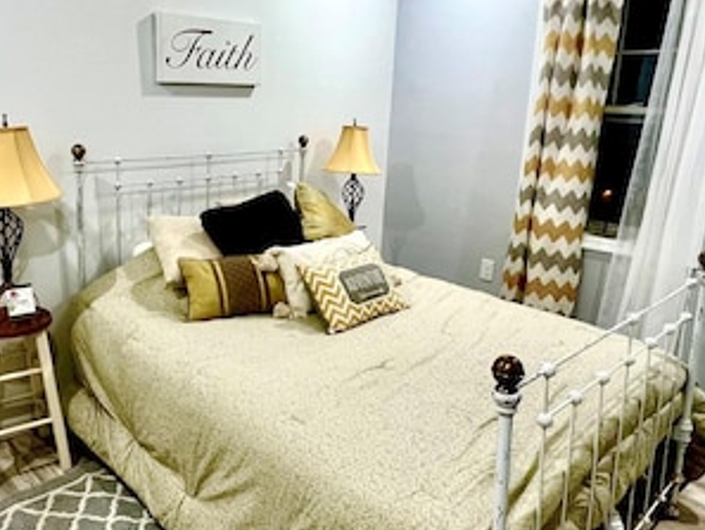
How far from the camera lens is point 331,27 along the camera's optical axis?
11.2ft

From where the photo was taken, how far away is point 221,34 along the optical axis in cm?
279

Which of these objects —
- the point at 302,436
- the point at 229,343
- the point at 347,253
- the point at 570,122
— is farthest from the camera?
the point at 570,122

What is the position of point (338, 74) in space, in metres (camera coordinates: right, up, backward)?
(-0.11, 1.14, -3.54)

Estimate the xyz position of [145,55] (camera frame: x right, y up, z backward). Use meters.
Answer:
(-0.94, 0.95, -2.56)

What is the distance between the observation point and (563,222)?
130 inches

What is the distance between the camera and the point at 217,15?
2802 millimetres

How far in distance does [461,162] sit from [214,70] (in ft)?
5.38

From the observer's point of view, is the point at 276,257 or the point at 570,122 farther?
the point at 570,122

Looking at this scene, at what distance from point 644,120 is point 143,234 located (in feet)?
8.16

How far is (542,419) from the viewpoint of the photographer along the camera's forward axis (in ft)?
4.58

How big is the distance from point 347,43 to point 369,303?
181cm

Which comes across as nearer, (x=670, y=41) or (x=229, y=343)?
(x=229, y=343)

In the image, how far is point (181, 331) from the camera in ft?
7.18

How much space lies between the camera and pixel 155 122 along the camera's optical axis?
267cm

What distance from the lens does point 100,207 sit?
8.38 feet

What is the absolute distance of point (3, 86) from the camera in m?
2.13

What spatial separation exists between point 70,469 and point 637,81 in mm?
3216

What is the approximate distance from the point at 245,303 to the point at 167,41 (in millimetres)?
1235

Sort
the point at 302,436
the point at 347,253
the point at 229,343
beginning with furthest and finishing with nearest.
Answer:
the point at 347,253 > the point at 229,343 > the point at 302,436

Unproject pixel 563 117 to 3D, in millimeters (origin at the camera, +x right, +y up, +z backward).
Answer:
(1045, 770, -3203)

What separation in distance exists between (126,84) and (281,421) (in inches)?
66.4
